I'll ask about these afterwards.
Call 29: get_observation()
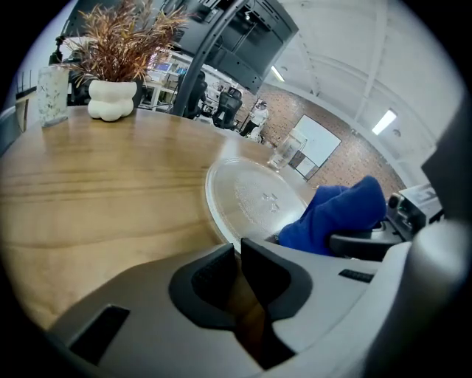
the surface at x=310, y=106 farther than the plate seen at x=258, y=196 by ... 265cm.
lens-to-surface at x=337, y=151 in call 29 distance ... 263cm.
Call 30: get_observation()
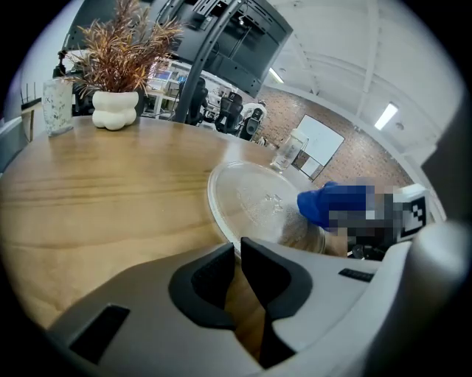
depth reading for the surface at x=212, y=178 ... 18cm.
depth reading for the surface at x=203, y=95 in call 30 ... 147cm.
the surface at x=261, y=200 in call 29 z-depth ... 20cm.
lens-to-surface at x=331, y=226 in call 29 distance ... 10cm.
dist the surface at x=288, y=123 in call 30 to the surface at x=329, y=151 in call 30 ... 184cm.
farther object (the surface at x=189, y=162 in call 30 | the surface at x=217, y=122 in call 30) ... The surface at x=217, y=122 in call 30.
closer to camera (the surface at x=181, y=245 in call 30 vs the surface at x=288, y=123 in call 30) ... The surface at x=181, y=245 in call 30.
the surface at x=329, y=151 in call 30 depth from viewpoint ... 227cm.
